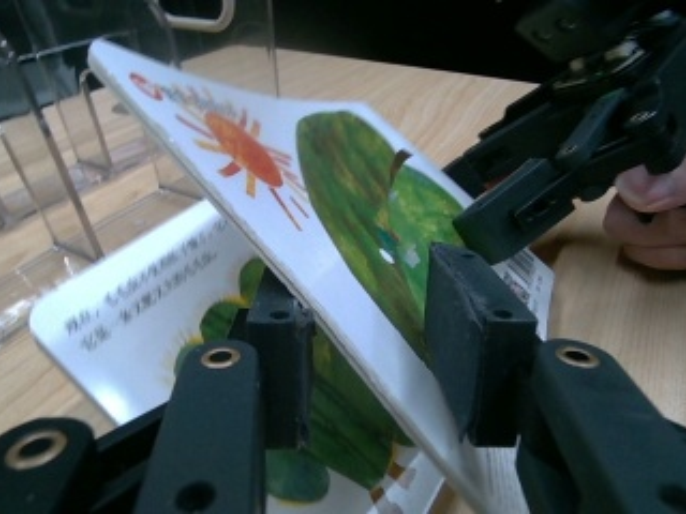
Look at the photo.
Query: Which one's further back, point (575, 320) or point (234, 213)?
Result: Point (575, 320)
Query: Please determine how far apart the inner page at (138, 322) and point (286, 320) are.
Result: 48 millimetres
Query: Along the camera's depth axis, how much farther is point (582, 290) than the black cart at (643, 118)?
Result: Can't see any black cart
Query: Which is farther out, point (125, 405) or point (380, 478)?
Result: Point (380, 478)
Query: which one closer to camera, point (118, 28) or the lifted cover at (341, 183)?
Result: The lifted cover at (341, 183)
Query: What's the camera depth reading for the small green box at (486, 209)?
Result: Not in this picture
